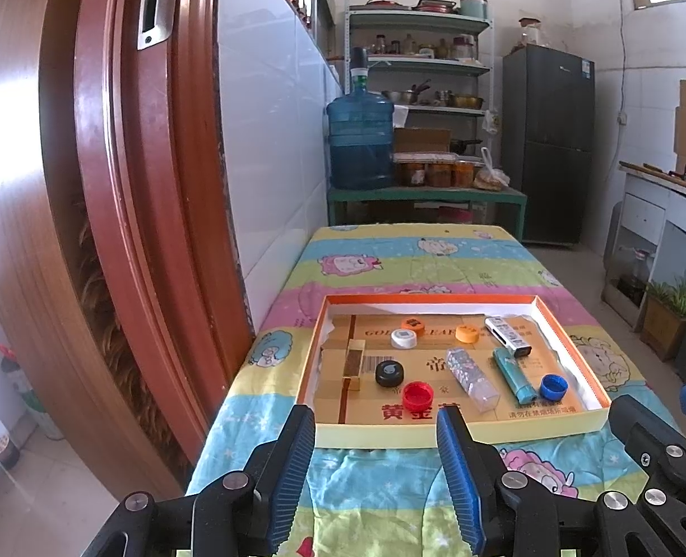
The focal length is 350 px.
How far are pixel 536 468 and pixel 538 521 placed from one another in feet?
0.790

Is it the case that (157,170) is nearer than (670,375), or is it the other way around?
(157,170)

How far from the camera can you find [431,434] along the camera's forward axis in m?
0.256

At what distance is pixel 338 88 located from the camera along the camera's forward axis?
1.874m

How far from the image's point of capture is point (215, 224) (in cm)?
36.0

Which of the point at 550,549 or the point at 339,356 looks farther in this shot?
the point at 339,356

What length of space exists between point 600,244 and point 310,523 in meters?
2.710

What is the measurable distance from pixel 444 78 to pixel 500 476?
9.160 ft

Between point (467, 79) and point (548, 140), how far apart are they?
804 mm

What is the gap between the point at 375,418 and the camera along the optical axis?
1.000ft

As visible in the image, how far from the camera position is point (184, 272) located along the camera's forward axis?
33.1 cm

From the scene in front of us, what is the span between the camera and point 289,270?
2.195 feet

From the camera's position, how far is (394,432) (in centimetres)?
25.9

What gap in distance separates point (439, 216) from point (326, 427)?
192.2 centimetres

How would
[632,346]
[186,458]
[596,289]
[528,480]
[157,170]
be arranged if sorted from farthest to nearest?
[596,289]
[632,346]
[186,458]
[157,170]
[528,480]

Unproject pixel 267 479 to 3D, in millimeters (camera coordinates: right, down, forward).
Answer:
(-20, 50, 76)

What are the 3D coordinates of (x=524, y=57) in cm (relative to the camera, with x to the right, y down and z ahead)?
(113.0, -152.5, 172.1)

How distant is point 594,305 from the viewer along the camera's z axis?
145.8 centimetres

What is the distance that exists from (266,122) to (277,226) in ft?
0.600

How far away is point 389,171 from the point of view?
4.469 feet

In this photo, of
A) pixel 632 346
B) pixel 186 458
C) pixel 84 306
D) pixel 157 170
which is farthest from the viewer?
pixel 632 346

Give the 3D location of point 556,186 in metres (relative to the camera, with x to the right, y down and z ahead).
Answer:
(1.476, -0.707, 2.058)

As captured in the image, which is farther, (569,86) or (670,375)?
(569,86)
